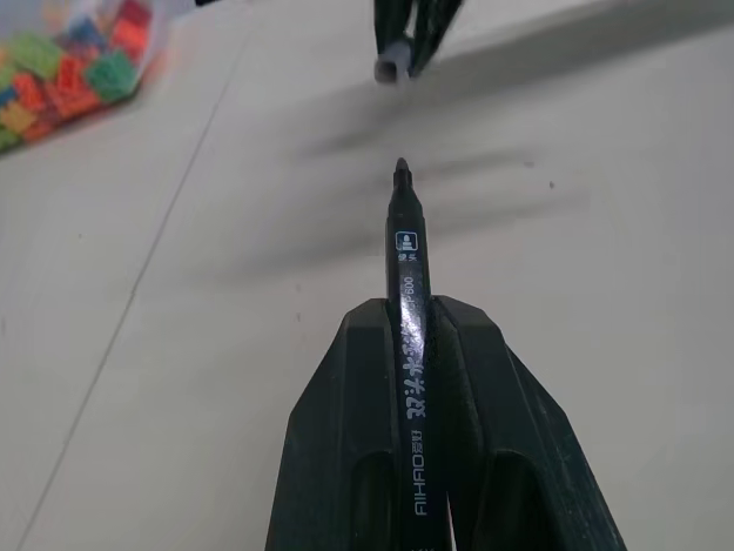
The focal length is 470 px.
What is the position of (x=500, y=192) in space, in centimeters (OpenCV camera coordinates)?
(6.0, -3.7, 20.9)

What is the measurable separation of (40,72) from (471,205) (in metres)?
0.430

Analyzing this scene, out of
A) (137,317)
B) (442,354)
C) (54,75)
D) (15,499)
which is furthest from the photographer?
(54,75)

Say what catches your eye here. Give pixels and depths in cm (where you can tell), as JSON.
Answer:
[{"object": "marker", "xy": [405, 262], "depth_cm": 9.5}, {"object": "cap", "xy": [391, 66]}]

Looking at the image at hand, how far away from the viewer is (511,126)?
235mm

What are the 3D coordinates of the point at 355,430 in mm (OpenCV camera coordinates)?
(-1, 20, 60)

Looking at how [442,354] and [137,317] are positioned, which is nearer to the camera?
[442,354]

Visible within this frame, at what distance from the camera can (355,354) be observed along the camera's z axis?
2.85 inches

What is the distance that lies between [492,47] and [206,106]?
229 millimetres

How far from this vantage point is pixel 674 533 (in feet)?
0.373

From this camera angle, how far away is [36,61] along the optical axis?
1.380 ft

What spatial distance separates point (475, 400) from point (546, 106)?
0.216m

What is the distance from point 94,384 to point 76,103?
0.330 metres

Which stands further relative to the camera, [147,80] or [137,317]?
[147,80]

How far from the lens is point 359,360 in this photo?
71 mm

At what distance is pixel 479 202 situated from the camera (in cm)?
20.8

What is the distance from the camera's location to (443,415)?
0.073 meters

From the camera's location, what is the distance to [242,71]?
1.322 ft
